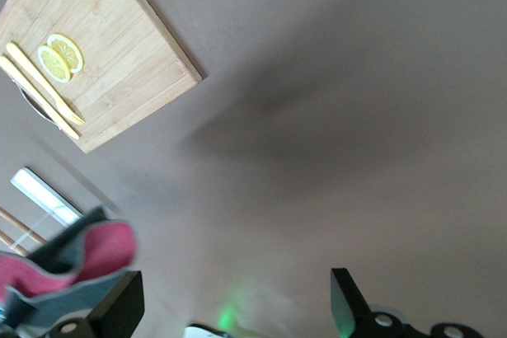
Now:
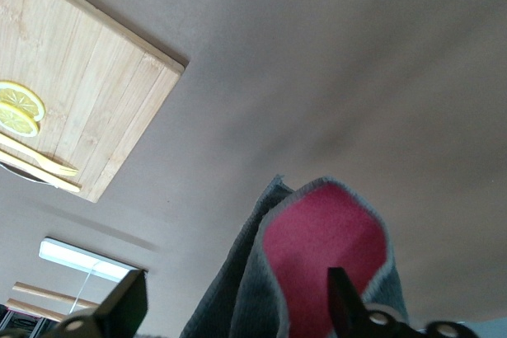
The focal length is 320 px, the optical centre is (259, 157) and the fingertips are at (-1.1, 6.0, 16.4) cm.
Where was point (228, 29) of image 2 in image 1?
[244, 66]
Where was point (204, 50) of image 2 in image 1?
[221, 73]
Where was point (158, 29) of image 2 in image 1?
[194, 46]
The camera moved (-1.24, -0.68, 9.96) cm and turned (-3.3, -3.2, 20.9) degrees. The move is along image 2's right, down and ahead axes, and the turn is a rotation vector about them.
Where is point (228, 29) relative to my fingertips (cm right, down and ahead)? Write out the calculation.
Match in image 1: (244, 66)
Lens distortion: small
Corrected for the turn = (244, 66) rotated by (3.3, 3.2, -20.9) degrees = (226, 55)
Parallax in y = 55 - 29 = 26 px
Pixels from centre = 55 - 157 = -102 px
Depth = (focal length * move down - pixels from centre * move ahead) / parallax = (320 * (-0.68) - (-102) * 9.96) / 26 = (-217.6 - (-1015.92)) / 26 = 798.32 / 26 = 30.7 cm
Right of the camera: about -2.9 cm
Down from the camera: about -12.5 cm
From the fingertips = (right, down, depth) - fingertips = (-2.9, -12.5, 30.7) - (-1.1, 6.0, 16.4) = (-1.8, -18.5, 14.3) cm
Between the fingers? no
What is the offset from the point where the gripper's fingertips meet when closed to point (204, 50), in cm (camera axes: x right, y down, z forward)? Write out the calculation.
Match in image 1: (221, 73)
Lens distortion: small
Corrected for the turn = (221, 73) rotated by (3.3, 3.2, -20.9) degrees = (207, 70)
Parallax in y = 70 - 50 = 20 px
Pixels from centre = 70 - 157 = -87 px
Depth = (focal length * move down - pixels from centre * move ahead) / parallax = (320 * (-0.68) - (-87) * 9.96) / 20 = (-217.6 - (-866.52)) / 20 = 648.92 / 20 = 32.4 cm
Right of the camera: about -5.5 cm
Down from the camera: about -11.0 cm
From the fingertips = (right, down, depth) - fingertips = (-5.5, -11.0, 32.4) - (-1.1, 6.0, 16.4) = (-4.4, -17.0, 16.0) cm
Between the fingers? no
